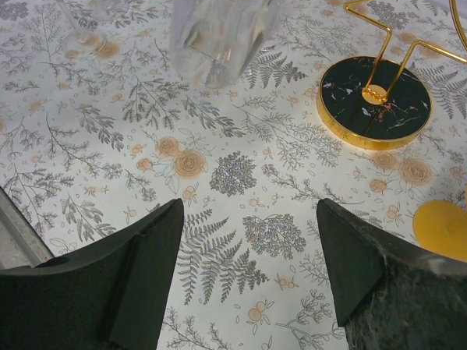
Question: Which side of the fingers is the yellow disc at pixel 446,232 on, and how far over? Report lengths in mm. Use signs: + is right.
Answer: +222

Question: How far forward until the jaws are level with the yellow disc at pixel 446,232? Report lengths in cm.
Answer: 8

